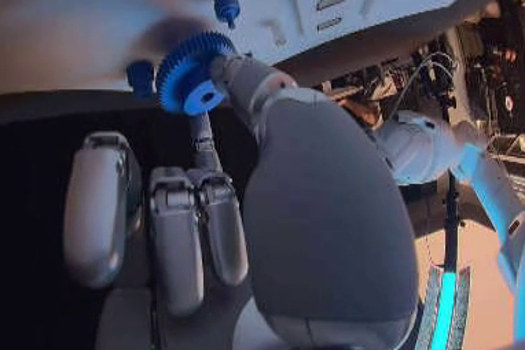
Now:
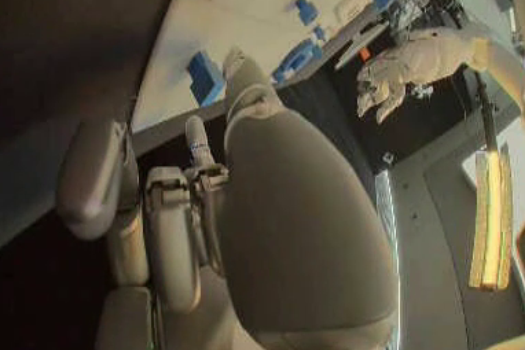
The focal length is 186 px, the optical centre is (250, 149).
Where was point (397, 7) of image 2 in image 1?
[377, 75]
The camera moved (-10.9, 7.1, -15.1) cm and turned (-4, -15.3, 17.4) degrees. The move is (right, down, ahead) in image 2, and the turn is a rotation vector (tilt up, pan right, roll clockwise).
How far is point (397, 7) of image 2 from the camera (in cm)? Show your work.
Same point in image 1: (377, 75)
Lens distortion: too large to triangulate
Estimated depth: about 97.5 cm
